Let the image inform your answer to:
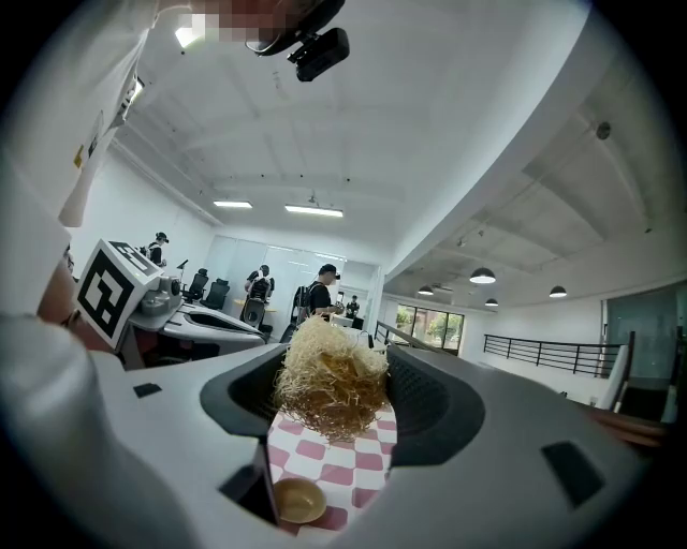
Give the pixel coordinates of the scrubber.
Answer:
(327, 374)

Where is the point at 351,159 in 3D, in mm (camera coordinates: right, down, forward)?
(213, -2018, 2633)

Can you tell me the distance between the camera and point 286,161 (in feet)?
9.625

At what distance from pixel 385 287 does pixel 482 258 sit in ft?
12.159

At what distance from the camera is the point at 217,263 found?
4265mm

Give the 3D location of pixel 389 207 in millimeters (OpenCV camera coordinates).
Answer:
(1123, -1426, 3499)

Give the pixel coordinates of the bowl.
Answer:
(297, 500)

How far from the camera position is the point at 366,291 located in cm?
436.1

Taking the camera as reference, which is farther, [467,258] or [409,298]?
[409,298]

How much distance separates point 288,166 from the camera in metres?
3.062

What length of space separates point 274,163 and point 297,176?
589 millimetres

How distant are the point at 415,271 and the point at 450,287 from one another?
4.960 ft

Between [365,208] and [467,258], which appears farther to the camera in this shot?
[467,258]

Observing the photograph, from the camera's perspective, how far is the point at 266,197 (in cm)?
404.7

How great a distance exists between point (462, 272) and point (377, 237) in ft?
13.291

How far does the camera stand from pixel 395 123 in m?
1.824

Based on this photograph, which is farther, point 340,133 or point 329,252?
point 329,252

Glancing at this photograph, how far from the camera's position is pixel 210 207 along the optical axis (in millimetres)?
4023

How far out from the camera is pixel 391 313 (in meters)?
6.556
